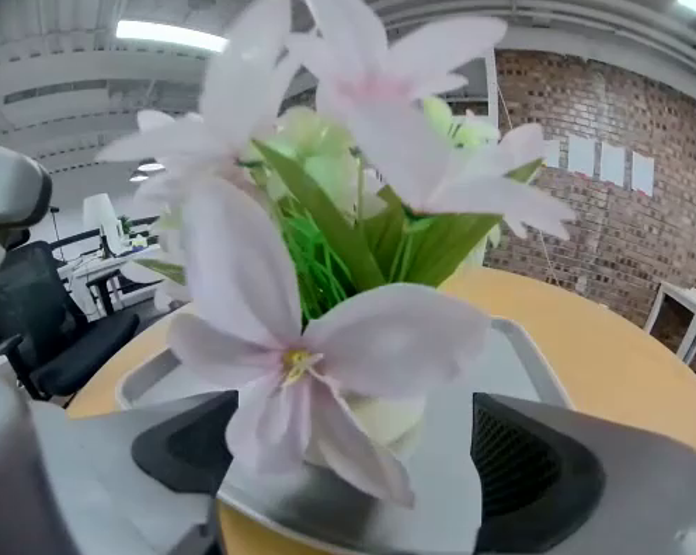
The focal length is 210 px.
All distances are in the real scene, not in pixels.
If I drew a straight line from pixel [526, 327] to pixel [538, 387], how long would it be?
17.7 centimetres
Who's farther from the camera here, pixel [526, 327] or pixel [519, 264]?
Pixel [519, 264]
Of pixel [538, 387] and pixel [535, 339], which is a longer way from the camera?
Pixel [535, 339]
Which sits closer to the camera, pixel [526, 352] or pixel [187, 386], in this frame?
Pixel [187, 386]
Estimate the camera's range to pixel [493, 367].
19.1 centimetres
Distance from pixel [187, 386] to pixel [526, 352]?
36.6 centimetres
